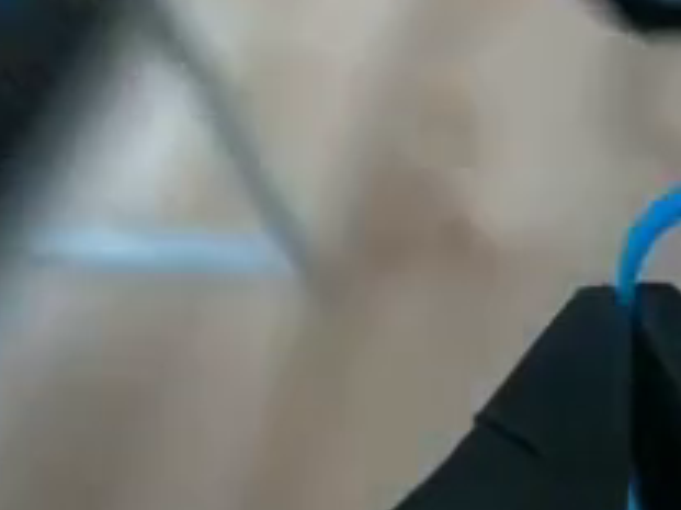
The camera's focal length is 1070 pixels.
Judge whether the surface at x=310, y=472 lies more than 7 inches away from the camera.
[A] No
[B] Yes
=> B
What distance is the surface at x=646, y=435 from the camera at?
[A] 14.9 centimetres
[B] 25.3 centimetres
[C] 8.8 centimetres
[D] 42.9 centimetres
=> C
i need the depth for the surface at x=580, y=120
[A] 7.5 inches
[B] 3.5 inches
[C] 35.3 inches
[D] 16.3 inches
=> D
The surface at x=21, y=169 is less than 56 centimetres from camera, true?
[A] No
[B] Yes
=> B
